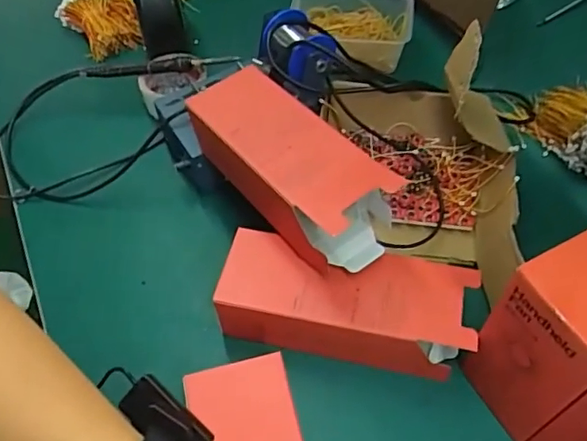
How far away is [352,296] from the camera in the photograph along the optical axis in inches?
19.65

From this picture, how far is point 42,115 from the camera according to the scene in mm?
729

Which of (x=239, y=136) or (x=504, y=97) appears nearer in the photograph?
(x=239, y=136)

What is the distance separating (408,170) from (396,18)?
11.17 inches

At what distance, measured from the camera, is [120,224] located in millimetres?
658

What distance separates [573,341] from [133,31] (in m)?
0.74

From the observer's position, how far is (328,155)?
19.29 inches

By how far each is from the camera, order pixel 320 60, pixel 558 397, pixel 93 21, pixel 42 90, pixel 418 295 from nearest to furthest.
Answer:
pixel 558 397, pixel 418 295, pixel 320 60, pixel 42 90, pixel 93 21

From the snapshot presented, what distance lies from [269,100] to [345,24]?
1.051 feet

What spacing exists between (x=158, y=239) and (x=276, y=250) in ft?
0.61

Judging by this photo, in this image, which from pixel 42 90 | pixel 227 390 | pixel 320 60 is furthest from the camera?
pixel 42 90

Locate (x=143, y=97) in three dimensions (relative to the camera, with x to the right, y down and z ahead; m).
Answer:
(-0.196, -0.161, 0.720)

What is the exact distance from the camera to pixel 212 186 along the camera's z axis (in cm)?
65.1

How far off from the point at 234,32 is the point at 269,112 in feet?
1.28

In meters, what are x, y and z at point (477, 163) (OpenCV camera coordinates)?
(0.210, -0.065, 0.630)

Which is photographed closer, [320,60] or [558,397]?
[558,397]

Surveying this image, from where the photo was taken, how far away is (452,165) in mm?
642

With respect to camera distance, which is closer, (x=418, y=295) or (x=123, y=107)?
(x=418, y=295)

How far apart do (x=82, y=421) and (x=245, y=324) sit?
204 millimetres

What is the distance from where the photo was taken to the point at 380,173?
447 mm

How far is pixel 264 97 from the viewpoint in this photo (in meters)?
0.54

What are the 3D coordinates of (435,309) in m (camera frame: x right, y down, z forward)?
(0.127, 0.080, 0.490)

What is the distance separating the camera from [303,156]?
1.630 ft
